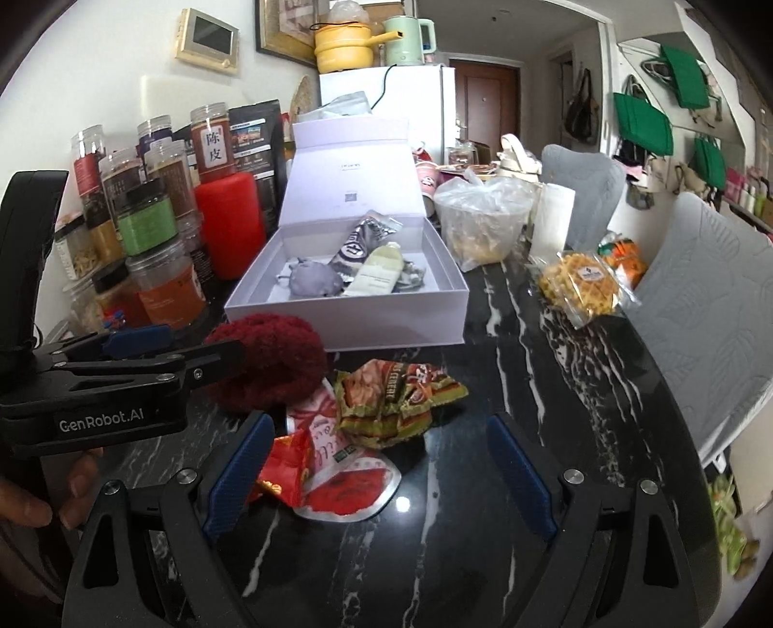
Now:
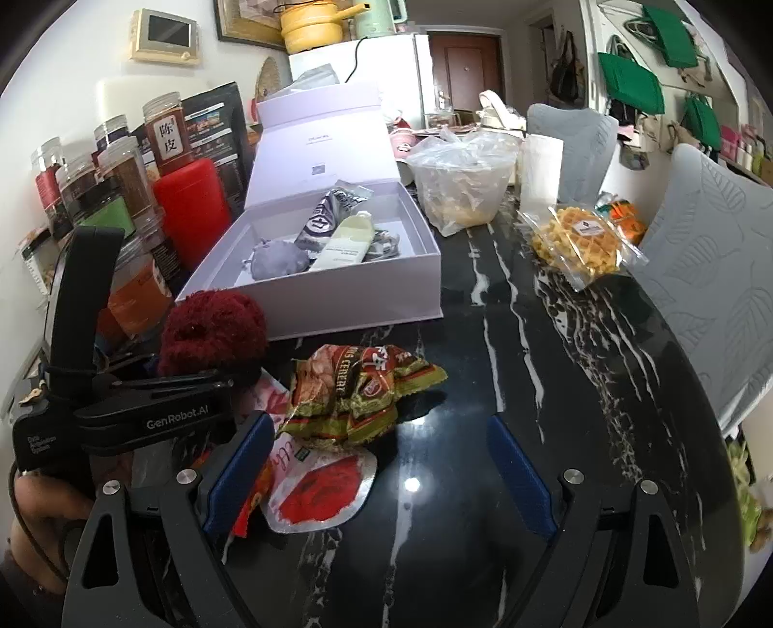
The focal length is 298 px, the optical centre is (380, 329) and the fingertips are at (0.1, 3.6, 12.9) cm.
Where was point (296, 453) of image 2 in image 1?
[338, 451]
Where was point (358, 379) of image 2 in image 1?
[405, 388]
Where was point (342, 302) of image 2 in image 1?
[375, 325]
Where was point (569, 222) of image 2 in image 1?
[574, 267]
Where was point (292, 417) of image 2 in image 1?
[349, 416]
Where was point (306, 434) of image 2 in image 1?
[356, 431]
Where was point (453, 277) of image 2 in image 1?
[470, 309]
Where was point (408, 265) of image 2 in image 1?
[436, 298]
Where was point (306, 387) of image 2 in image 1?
[356, 393]
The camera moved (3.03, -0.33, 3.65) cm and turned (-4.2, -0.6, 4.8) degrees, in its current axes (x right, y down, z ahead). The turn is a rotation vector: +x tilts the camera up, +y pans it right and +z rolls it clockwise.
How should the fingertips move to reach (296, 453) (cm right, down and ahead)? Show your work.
Same point in image 1: (338, 451)
Lens distortion: too large to triangulate
Estimated depth ≈ 15.5 cm
Right of the camera ≈ -4.8 cm
Down from the camera ≈ 7.0 cm
From the fingertips = (right, down, depth) - fingertips = (-4.8, 7.0, 15.5) - (0.1, 3.6, 12.9) = (-4.9, 3.4, 2.6) cm
Between the fingers? no
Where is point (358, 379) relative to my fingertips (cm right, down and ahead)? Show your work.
Same point in image 1: (405, 388)
Lens distortion: small
Corrected for the turn = (405, 388) rotated by (4.2, 0.6, -4.8) degrees = (412, 363)
Parallax in x = 412 - 358 = 54 px
Pixels from centre = 412 - 380 = 32 px
Depth = (focal length × move right - pixels from centre × move ahead) / parallax = (298 × 3.03 - 32 × 3.65) / 54 = (902.94 - 116.8) / 54 = 786.14 / 54 = 14.6 cm
Right of the camera = (x - centre x) × depth / focal length = (358 - 380) × 14.6 / 298 = -1.1 cm
Down from the camera = (y - centre y) × depth / focal length = (379 - 329) × 14.6 / 298 = 2.4 cm
From the fingertips = (right, down, depth) - fingertips = (-1.1, 2.4, 14.6) - (0.1, 3.6, 12.9) = (-1.2, -1.2, 1.7) cm
Between the fingers? no
